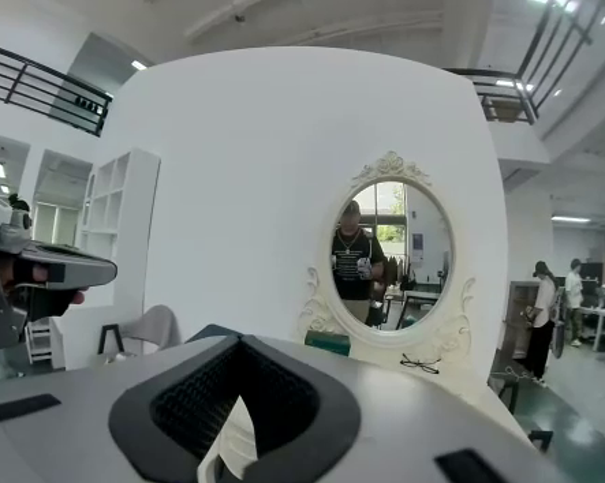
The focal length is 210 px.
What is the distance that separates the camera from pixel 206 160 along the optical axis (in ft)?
3.589

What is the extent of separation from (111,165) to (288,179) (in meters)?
1.511

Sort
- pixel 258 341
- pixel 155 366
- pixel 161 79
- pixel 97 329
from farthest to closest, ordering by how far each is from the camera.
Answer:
pixel 161 79 → pixel 97 329 → pixel 258 341 → pixel 155 366

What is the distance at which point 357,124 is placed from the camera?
0.857 meters

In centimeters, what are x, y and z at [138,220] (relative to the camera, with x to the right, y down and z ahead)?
(-111.2, -14.1, 111.5)

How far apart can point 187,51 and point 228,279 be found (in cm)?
546.1

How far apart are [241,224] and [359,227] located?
549 mm

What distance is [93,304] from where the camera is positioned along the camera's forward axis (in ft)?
2.724

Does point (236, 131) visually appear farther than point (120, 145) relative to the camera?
No

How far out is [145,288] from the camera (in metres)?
1.174

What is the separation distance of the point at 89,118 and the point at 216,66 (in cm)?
294.1

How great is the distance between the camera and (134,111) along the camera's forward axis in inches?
59.67

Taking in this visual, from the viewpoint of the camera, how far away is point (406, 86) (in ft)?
2.645

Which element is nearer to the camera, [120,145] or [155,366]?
[155,366]

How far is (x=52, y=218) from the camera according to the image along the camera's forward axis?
185.7 cm

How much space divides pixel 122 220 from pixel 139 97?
67.61 inches

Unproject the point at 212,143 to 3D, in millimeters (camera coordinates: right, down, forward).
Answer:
(-527, -607, 1094)

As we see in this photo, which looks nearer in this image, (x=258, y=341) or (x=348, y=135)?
(x=258, y=341)

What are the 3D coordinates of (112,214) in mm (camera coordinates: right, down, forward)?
(-1322, -183, 1046)

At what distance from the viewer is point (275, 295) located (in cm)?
90.5

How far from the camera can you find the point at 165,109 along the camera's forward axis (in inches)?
51.29

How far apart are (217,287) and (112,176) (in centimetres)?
122.2

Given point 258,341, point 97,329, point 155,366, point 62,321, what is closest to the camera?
point 155,366
